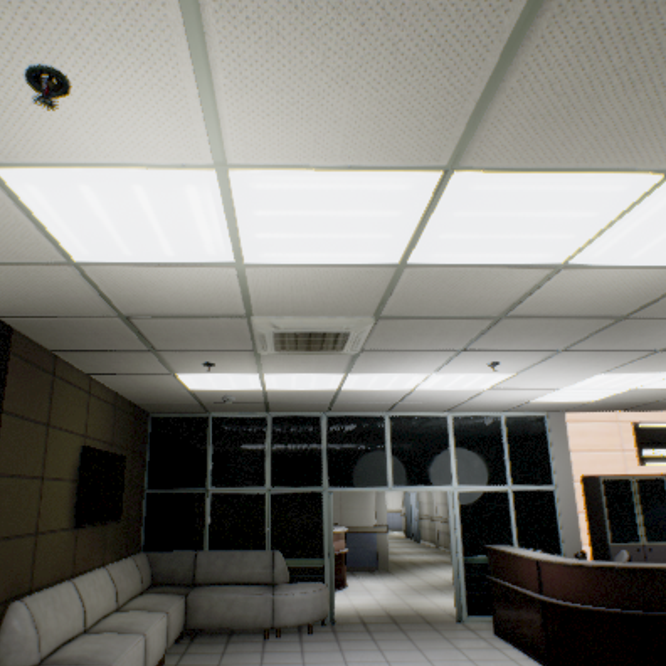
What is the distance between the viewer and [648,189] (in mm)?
2648

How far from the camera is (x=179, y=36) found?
1.68 m

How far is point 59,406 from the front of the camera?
526 centimetres

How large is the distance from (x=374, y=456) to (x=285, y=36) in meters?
7.90

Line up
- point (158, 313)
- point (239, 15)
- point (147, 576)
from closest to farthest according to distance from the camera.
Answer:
point (239, 15) < point (158, 313) < point (147, 576)

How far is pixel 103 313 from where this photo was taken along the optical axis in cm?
405

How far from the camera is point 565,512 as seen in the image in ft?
29.3

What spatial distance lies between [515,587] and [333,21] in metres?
6.97

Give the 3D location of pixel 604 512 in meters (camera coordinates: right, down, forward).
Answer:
(4.17, 2.80, 8.47)

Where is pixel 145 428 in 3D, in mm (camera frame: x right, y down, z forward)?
(-3091, 1571, 8566)

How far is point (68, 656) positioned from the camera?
4.23 m

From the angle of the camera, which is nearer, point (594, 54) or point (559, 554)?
point (594, 54)

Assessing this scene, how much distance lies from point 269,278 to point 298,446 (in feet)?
19.2

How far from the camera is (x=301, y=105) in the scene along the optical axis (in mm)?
1997

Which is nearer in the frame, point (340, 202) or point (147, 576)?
point (340, 202)

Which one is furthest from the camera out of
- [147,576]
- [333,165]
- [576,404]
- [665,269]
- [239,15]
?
[576,404]

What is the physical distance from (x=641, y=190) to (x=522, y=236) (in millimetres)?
589

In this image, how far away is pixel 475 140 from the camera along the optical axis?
2239 mm

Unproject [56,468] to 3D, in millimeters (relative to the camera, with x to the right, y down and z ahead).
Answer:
(-2771, 1358, 5144)

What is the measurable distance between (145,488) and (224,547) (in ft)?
5.23

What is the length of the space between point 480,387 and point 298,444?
3244 millimetres

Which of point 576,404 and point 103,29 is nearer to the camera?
point 103,29

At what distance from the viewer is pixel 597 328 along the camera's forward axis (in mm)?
4787
